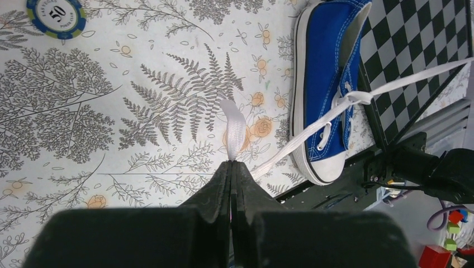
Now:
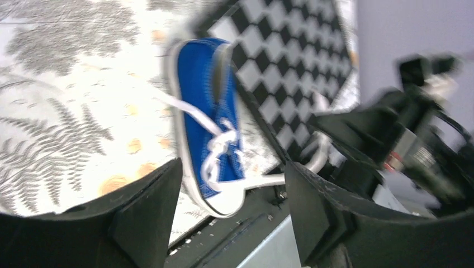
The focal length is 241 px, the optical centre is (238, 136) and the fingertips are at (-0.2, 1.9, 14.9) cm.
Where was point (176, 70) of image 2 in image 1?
[305, 31]
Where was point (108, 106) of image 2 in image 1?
[243, 58]
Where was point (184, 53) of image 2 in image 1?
[320, 13]
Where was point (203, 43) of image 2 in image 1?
[345, 2]
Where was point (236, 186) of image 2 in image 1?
[340, 155]
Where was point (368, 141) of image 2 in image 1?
out of view
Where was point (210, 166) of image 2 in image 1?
[323, 128]
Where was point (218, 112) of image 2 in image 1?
[344, 75]
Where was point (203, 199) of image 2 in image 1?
[308, 161]
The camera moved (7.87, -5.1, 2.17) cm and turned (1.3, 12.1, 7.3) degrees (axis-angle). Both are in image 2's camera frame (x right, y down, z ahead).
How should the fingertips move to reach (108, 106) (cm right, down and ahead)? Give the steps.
Match in image 1: (243, 58)
Lens distortion: small
With the camera's turn undone = (243, 58) rotated by (-1.3, -12.1, -7.3) degrees = (182, 66)
Shift in x = 182 - 108 = 74 px
Pixels from centre = 182 - 238 = -56 px
Depth = (focal length · move right - pixels from centre · move ahead) / shift = (241 · 7.87 - (-56) · 2.17) / 74 = (1896.67 - (-121.52)) / 74 = 2018.19 / 74 = 27.3 cm
Right of the camera ≈ -14.9 cm
Down from the camera ≈ -3.5 cm
Offset = (right, down, depth) - fingertips = (-14.9, -3.5, 27.3) - (-0.2, 1.9, 14.9) = (-14.7, -5.4, 12.4) cm
Between the fingers? no
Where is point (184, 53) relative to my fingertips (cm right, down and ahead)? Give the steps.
Match in image 1: (320, 13)
Lens distortion: small
With the camera's turn undone = (320, 13) rotated by (-1.3, -12.1, -7.3) degrees = (251, 19)
Shift in x = 251 - 184 = 67 px
Pixels from centre = 251 - 238 = 13 px
Depth = (focal length · move right - pixels from centre · move ahead) / shift = (241 · 7.87 - 13 · 2.17) / 67 = (1896.67 - 28.21) / 67 = 1868.46 / 67 = 27.9 cm
Right of the camera = (x - centre x) · depth / focal length = (184 - 238) · 27.9 / 241 = -6.3 cm
Down from the camera = (y - centre y) · depth / focal length = (53 - 136) · 27.9 / 241 = -9.6 cm
Offset = (right, down, depth) - fingertips = (-6.3, -9.6, 27.9) - (-0.2, 1.9, 14.9) = (-6.1, -11.5, 13.0) cm
Between the fingers? no
